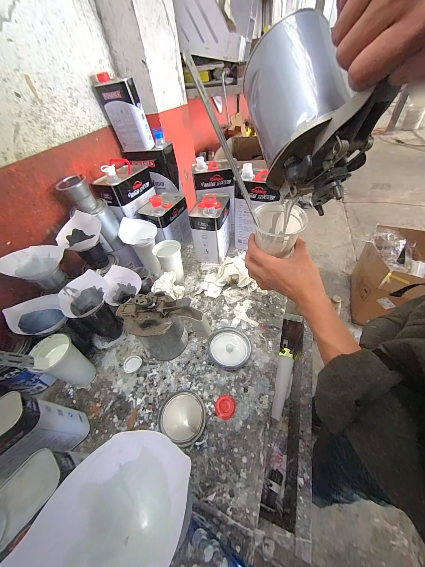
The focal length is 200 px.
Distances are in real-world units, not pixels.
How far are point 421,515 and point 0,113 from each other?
2.880 ft

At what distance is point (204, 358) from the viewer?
0.511 meters

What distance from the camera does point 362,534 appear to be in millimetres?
870

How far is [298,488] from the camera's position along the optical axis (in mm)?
394

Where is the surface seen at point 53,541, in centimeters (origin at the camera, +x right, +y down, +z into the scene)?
(-12.3, 20.0, 15.9)

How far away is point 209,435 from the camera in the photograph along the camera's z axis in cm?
40.2

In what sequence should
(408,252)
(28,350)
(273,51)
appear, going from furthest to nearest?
(408,252), (28,350), (273,51)

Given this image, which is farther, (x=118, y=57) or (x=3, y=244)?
(x=118, y=57)

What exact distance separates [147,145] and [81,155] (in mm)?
214

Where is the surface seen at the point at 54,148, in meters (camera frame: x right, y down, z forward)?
(-0.415, -0.354, 0.538)

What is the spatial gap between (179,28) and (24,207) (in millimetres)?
912

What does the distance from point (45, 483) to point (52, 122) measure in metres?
0.746

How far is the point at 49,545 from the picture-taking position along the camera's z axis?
0.510 feet

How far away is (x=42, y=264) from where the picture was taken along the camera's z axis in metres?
0.508

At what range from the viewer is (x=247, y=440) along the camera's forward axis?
1.312 ft

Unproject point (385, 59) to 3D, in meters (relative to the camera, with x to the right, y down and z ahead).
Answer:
(0.119, -0.154, 0.141)

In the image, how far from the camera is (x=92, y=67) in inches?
23.46

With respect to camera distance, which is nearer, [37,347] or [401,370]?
[401,370]

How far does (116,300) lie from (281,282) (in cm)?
47.4

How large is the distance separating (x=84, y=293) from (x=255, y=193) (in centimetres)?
55.5

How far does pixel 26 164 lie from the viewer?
19.08 inches

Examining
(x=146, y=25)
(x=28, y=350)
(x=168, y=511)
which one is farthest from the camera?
(x=146, y=25)

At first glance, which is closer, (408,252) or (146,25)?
(146,25)
